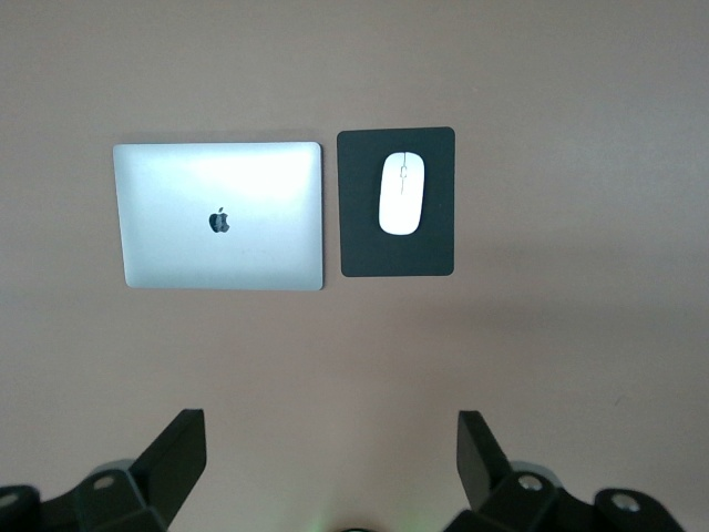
length estimate for the white mouse	4.5 inches.
the white mouse width, estimated	2.2 inches.
the silver laptop - width	8.3 inches.
the silver laptop tip-to-tip length	12.1 inches.
distance camera to the white mouse	23.3 inches.
